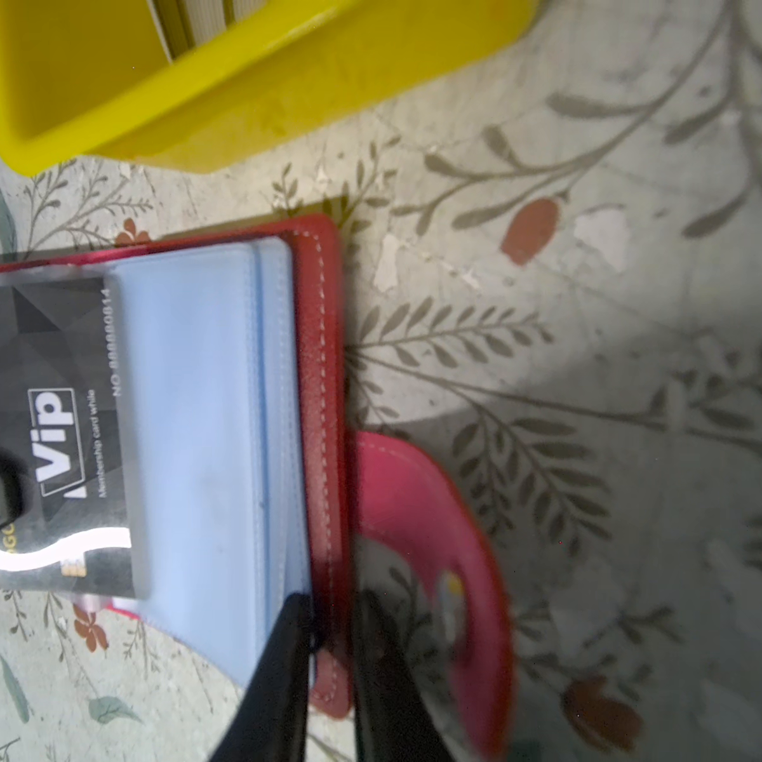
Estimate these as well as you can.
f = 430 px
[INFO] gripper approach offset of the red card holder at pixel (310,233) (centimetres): 2.5
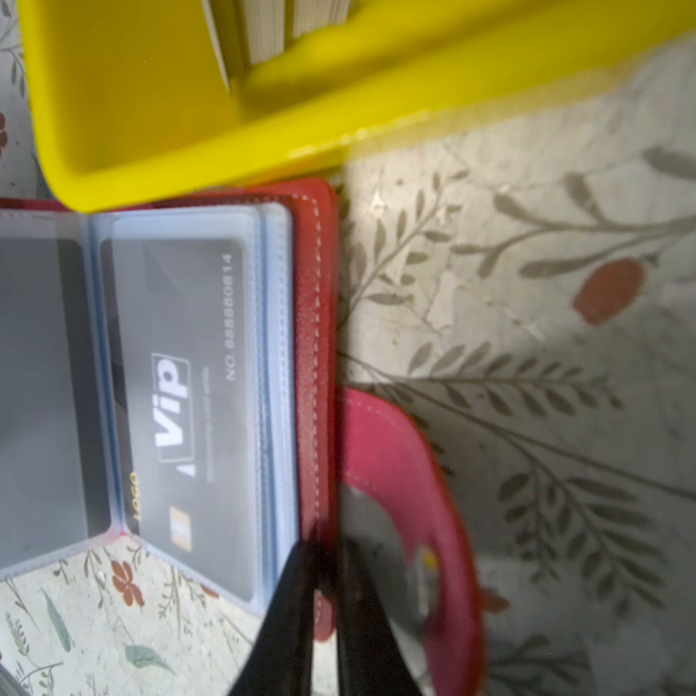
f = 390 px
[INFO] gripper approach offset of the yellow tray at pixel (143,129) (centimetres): 2.0
